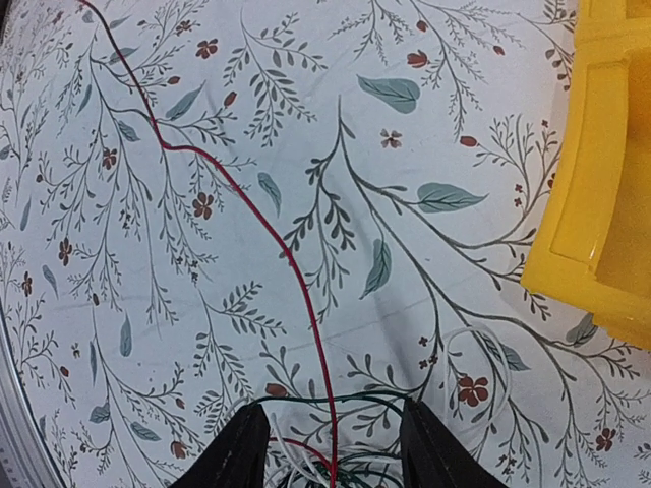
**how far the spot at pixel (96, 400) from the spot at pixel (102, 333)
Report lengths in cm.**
approx 5.0 cm

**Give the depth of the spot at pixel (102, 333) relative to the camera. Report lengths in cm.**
Somewhere near 18.3 cm.

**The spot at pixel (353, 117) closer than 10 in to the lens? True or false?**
true

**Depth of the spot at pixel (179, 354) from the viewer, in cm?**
That's 17.0 cm.

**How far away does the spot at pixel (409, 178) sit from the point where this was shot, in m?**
I'd estimate 0.156 m.

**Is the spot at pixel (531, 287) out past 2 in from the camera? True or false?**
true

